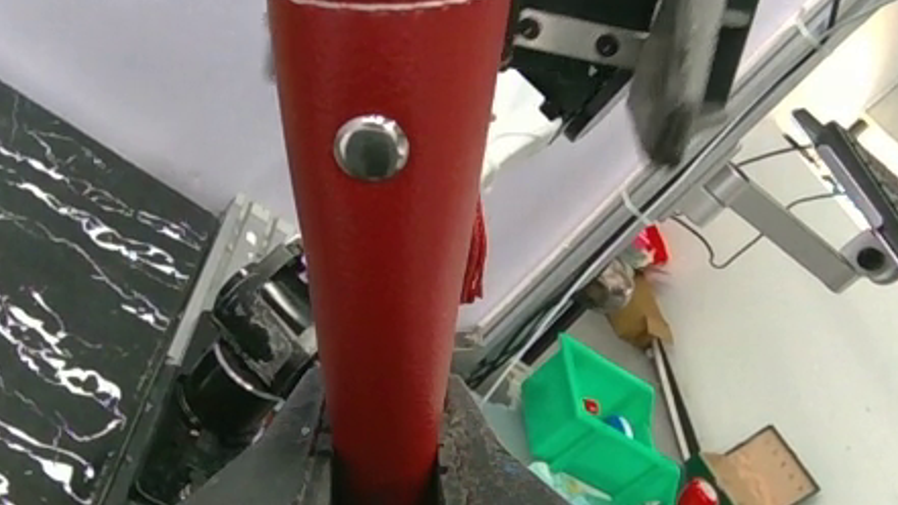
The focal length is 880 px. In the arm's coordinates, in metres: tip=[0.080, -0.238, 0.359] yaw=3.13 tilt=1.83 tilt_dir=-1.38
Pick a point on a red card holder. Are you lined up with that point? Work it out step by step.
Red card holder: at (387, 35)
Spot straight below the gripper: below the picture
Error right in the picture ≈ -0.043 m
Error up in the picture ≈ -0.042 m (measured parallel to the ground, though from here the point appears above the landing spot)
Picture right, in the arm's axes = (cos(yaw), sin(yaw)) = (cos(3.13), sin(3.13)) = (-1.000, 0.012)
Picture up, in the arm's axes = (-sin(yaw), cos(yaw)) = (-0.012, -1.000)
Move = error right × picture right + error up × picture up = -0.043 × (-1.000, 0.012) + (-0.042) × (-0.012, -1.000) = (0.044, 0.041) m
Goal = tip + move = (0.080, -0.238) + (0.044, 0.041) = (0.124, -0.197) m
Distance to move = √(0.044² + 0.041²) = 0.060 m
Lined up (within 0.02 m)? 0.060 ≥ 0.02, so no
